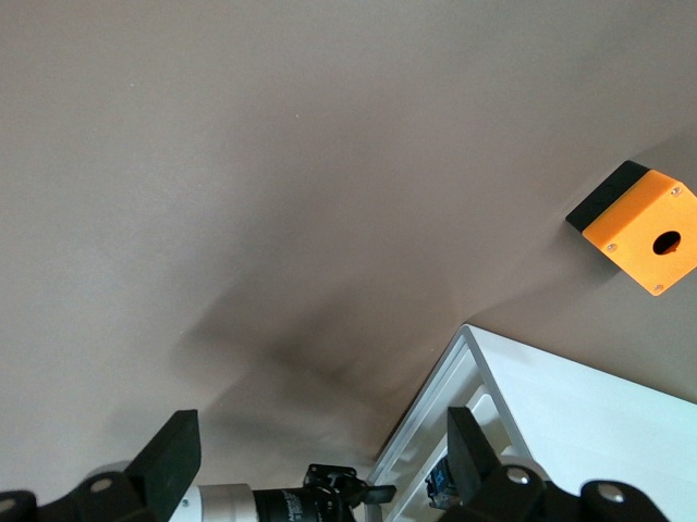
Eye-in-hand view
- distance camera to the spot at pixel (422, 131) (centimetres): 35
- point-to-point distance the spot at pixel (398, 312)–the spot at pixel (454, 475) (centimetres): 30
- the spot at pixel (398, 312) distance from lens (centimetres): 43
- farther-by the spot at pixel (190, 135) vs the spot at pixel (454, 475) (centimetres): 21
